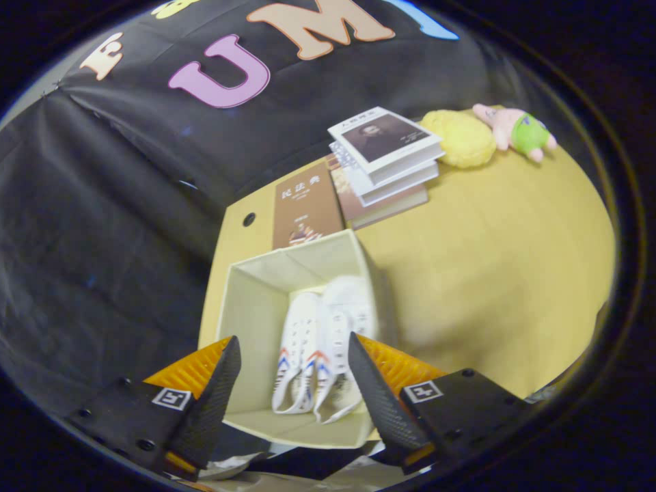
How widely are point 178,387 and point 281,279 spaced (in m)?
0.318

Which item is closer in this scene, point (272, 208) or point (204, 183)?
point (272, 208)

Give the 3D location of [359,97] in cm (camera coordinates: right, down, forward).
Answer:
(12.6, -55.6, 57.6)

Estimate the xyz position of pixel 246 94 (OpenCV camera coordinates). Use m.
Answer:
(-0.243, -0.592, 0.549)

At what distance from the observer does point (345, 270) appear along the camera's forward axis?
0.342 meters

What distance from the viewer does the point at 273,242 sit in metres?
0.521

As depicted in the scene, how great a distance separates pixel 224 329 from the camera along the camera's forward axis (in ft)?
0.896

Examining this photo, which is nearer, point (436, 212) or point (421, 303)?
point (421, 303)

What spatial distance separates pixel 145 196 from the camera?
2.114 feet

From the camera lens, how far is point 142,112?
48.4 centimetres

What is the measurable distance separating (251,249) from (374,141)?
45.8 centimetres

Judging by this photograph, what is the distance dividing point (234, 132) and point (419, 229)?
0.722m

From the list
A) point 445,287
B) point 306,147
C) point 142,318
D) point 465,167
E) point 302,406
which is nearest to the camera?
point 302,406

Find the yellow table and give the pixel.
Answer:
[486,274]

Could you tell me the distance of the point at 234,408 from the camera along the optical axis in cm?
21.6

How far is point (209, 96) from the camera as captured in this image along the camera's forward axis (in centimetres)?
52.4

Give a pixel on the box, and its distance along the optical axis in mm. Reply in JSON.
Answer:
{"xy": [255, 308], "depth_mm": 341}

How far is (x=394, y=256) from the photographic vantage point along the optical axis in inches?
15.73

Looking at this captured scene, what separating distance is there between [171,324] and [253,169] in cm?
76.2
